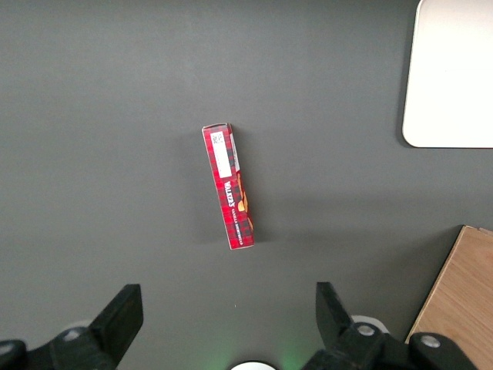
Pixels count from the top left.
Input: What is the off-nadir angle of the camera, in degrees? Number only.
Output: 13
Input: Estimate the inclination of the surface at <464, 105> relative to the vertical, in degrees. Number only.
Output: 89
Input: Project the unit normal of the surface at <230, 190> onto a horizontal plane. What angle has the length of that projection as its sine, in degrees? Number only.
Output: 2
